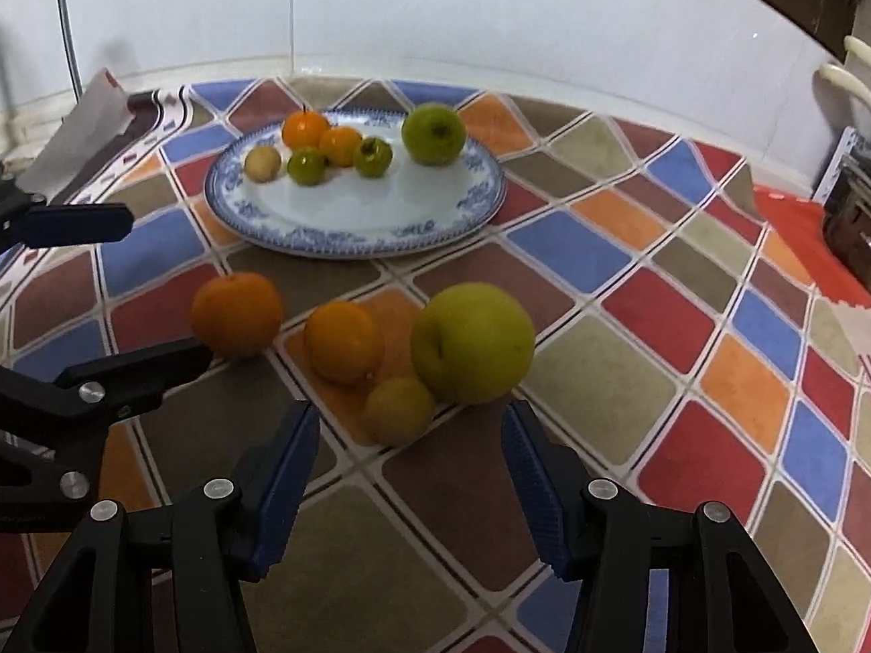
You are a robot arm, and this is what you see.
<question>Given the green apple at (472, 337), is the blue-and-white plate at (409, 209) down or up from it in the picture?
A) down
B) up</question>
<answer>B</answer>
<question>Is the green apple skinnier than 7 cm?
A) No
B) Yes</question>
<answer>B</answer>
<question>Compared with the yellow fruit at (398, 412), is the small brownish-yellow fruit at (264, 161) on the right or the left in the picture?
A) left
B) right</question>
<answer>A</answer>
